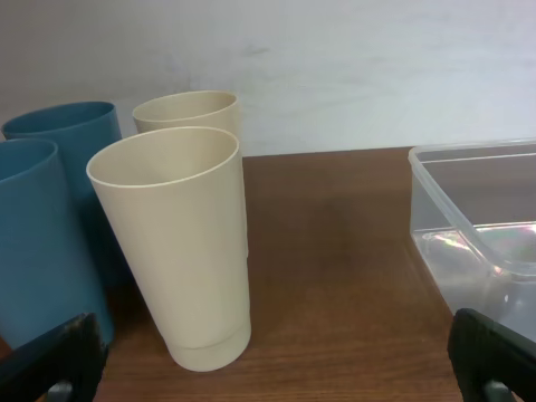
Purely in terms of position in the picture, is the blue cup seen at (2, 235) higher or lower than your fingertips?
Higher
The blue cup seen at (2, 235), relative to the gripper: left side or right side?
Left
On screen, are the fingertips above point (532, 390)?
Yes
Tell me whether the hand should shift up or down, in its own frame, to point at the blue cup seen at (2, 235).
Down
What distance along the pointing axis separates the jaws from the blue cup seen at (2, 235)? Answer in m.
0.109 meters
